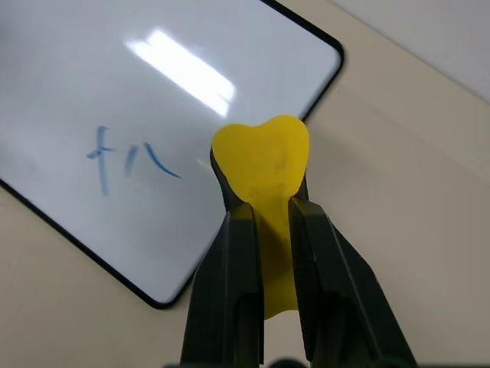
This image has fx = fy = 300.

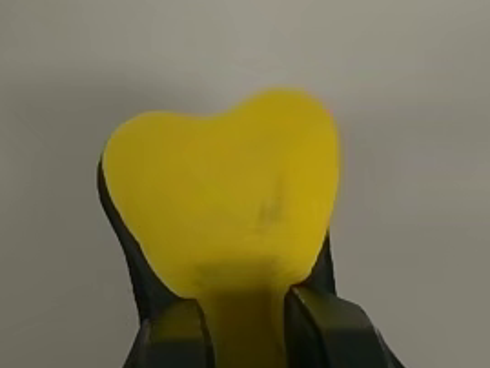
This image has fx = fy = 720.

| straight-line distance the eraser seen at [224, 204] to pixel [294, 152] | 1.5 cm |
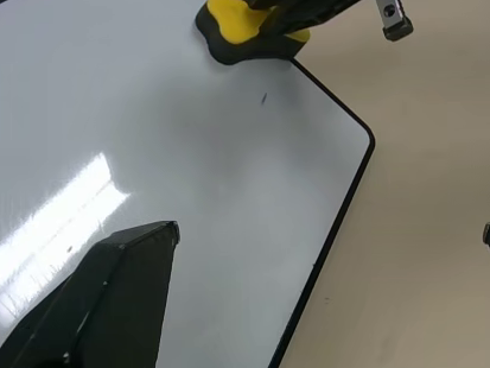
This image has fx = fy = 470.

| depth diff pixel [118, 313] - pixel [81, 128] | -16.2 cm |
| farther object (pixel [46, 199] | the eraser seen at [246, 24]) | the eraser seen at [246, 24] |
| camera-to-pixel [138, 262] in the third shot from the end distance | 24.0 cm |
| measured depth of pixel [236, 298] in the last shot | 23.8 cm |
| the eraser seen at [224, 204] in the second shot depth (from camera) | 10.6 cm |
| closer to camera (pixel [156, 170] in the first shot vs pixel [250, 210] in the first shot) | pixel [250, 210] in the first shot |
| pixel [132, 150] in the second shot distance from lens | 11.3 cm |
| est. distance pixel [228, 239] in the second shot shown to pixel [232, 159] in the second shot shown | 1.4 cm |
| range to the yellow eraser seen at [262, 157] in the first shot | 10.9 cm |
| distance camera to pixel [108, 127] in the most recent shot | 24.0 cm |
